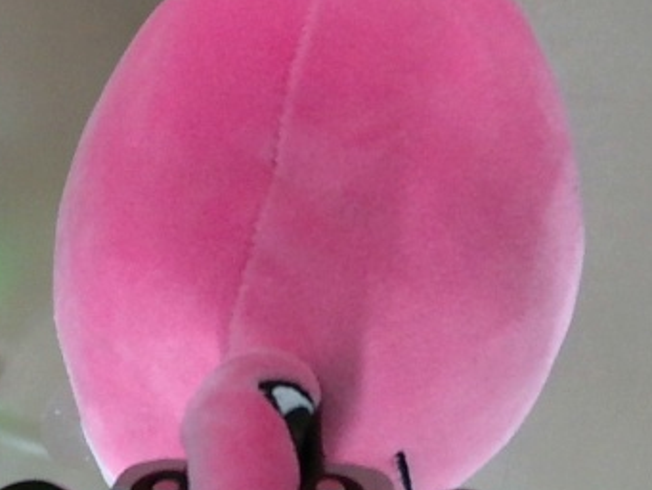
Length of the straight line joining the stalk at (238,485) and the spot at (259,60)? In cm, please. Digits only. 9.5
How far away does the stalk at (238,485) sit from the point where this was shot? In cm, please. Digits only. 11.0
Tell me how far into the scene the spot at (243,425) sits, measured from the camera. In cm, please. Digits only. 12.1
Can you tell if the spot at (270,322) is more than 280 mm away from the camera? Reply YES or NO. NO
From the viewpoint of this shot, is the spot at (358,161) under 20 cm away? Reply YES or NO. YES
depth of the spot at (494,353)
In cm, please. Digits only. 17.0
